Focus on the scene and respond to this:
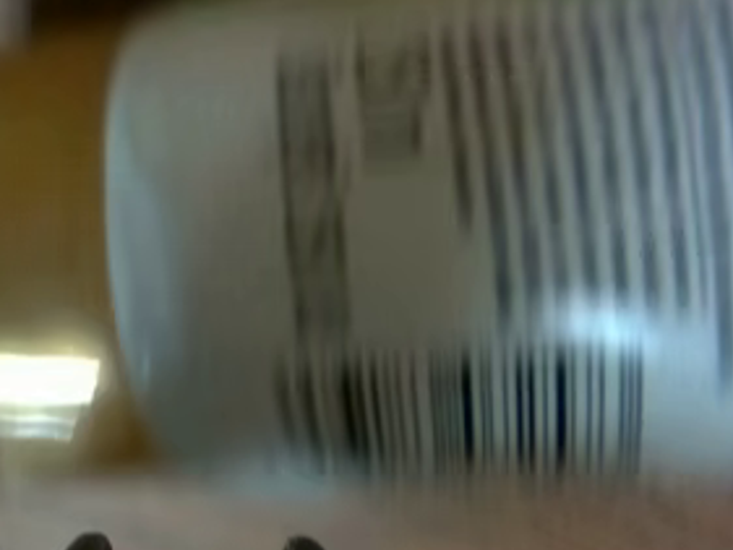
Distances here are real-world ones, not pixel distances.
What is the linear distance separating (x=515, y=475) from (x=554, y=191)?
0.092 feet

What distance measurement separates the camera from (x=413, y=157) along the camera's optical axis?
76 mm

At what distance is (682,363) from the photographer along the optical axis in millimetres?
79

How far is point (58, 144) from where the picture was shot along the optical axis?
0.261 feet

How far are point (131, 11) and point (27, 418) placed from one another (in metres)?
0.05

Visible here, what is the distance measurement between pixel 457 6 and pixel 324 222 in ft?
0.07

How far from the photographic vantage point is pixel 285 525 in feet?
0.49

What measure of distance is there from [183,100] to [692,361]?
5.0cm

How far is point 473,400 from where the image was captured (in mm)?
80

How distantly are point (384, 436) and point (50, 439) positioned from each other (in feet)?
0.12

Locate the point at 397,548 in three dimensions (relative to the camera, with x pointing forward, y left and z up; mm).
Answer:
(150, -5, -47)

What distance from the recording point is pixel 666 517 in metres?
0.14

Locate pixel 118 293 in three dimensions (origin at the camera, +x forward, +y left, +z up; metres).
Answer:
(0.079, 0.024, -0.002)

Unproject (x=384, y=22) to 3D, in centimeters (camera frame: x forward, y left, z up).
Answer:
(7.8, -0.1, 2.3)

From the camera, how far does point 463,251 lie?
7.6cm

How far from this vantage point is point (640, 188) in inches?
2.98

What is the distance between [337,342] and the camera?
0.259 ft
